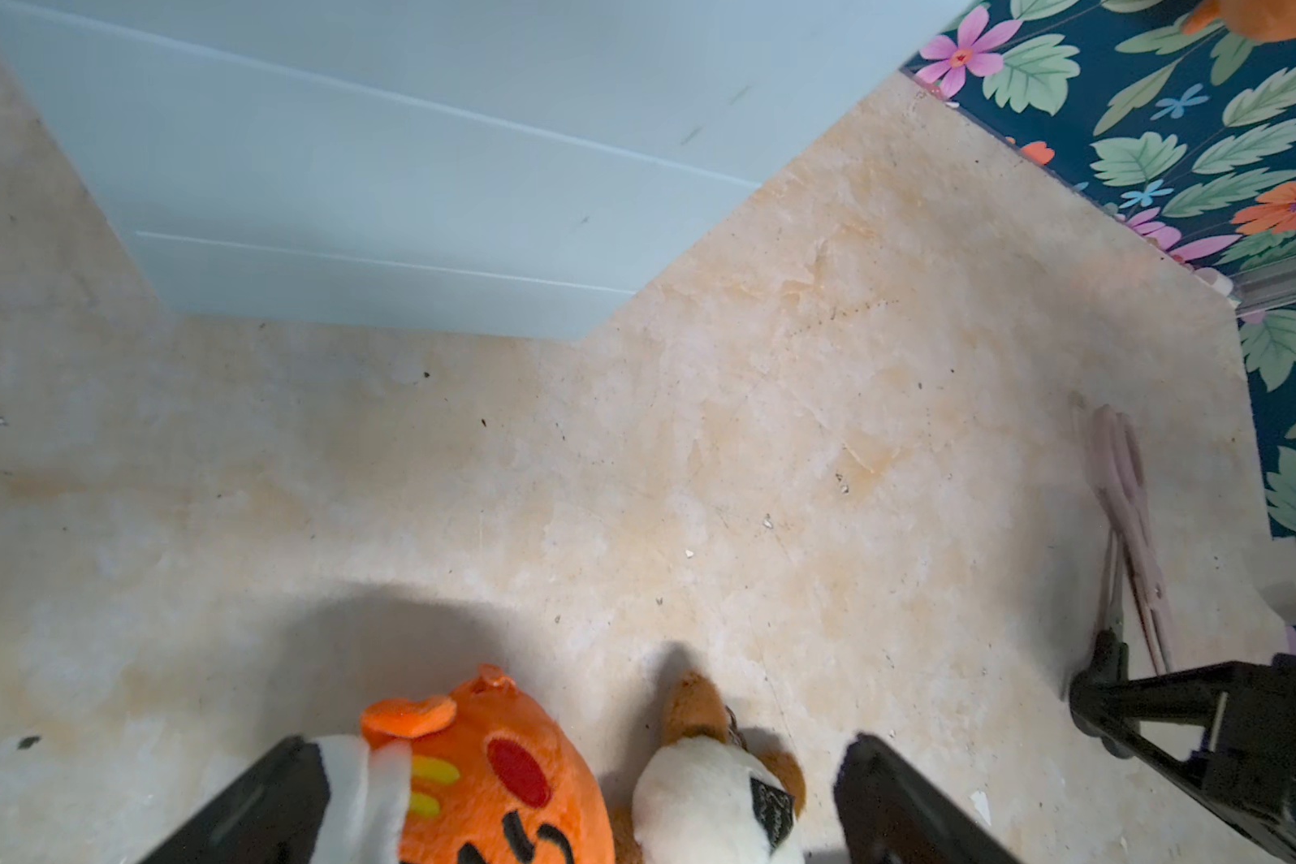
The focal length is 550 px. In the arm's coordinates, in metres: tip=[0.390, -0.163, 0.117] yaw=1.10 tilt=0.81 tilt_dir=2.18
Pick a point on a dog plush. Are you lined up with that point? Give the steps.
Dog plush: at (710, 858)
Spot straight below the gripper: (483, 693)
Offset right in the image ≈ 0.073 m
Offset up in the image ≈ -0.051 m
Image right, in the arm's axes = (cos(yaw), sin(yaw)) = (cos(1.10), sin(1.10)) = (0.454, 0.891)
Image up, in the arm's axes = (-sin(yaw), cos(yaw)) = (-0.891, 0.454)
Move = offset right · image right + offset up · image up = 0.073 · (0.454, 0.891) + (-0.051) · (-0.891, 0.454) = (0.079, 0.042) m
New position = tip + move = (0.390, -0.163) + (0.079, 0.042) = (0.469, -0.121) m
Distance to move = √(0.079² + 0.042²) = 0.089 m
Lined up (within 0.02 m)? 0.089 ≥ 0.02, so no
